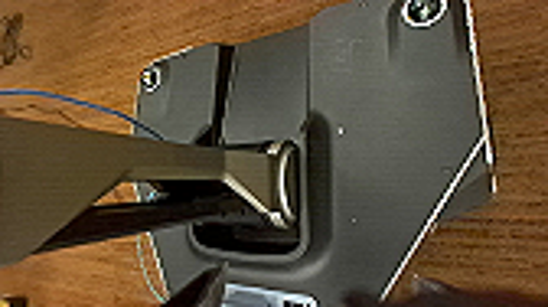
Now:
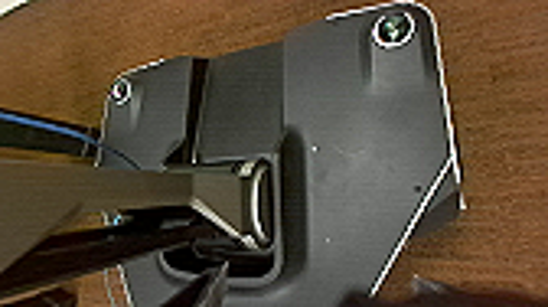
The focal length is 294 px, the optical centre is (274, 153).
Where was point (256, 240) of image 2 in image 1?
[282, 216]
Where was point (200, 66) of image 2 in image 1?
[226, 54]
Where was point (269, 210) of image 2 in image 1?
[295, 190]
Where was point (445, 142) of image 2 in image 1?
[477, 119]
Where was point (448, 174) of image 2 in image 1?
[479, 154]
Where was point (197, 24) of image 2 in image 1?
[222, 12]
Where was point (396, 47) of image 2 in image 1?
[426, 27]
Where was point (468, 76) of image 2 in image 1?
[502, 57]
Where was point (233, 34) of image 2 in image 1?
[257, 20]
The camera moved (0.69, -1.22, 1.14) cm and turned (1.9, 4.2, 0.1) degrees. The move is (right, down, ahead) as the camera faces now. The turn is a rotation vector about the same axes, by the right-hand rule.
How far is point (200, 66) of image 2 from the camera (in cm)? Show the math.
Same point in image 1: (226, 54)
Lens distortion: small
Corrected for the turn = (226, 54) rotated by (-1.9, -4.2, -0.1) degrees = (204, 63)
Disparity in x = 204 − 200 = 4 px, too small to triangulate
Depth ≈ 59.3 cm
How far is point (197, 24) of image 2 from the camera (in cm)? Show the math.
Same point in image 1: (222, 12)
Lens distortion: small
Corrected for the turn = (222, 12) rotated by (-1.9, -4.2, -0.1) degrees = (200, 22)
Disparity in x = 200 − 197 = 3 px, too small to triangulate
Depth ≈ 88.3 cm
